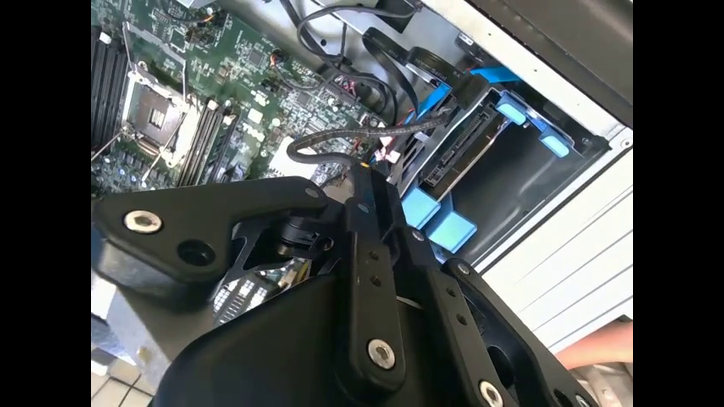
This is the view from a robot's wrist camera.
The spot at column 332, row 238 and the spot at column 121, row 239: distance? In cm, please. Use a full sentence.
The real-world distance between the spot at column 332, row 238 and the spot at column 121, row 239 is approximately 6 centimeters.
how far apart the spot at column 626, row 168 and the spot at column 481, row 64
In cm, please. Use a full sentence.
Taking depth into account, the spot at column 626, row 168 and the spot at column 481, row 64 are 25 centimeters apart.
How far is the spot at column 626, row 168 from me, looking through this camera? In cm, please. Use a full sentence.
In this image, the depth of the spot at column 626, row 168 is roughly 33 centimeters.
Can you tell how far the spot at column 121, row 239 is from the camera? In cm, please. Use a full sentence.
Along the camera's viewing axis, the spot at column 121, row 239 is 7 centimeters out.
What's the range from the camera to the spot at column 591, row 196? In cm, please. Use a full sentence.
The photo places the spot at column 591, row 196 at a depth of 35 centimeters.
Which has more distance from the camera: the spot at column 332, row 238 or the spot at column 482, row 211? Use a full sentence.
Out of the spot at column 482, row 211 and the spot at column 332, row 238, the one further from the camera is the spot at column 482, row 211.
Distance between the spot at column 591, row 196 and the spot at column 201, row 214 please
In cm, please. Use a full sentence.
The real-world distance between the spot at column 591, row 196 and the spot at column 201, row 214 is approximately 39 centimeters.
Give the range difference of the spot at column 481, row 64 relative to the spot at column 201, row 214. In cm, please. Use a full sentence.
Relative to the spot at column 201, row 214, the spot at column 481, row 64 is further back by 11 centimeters.
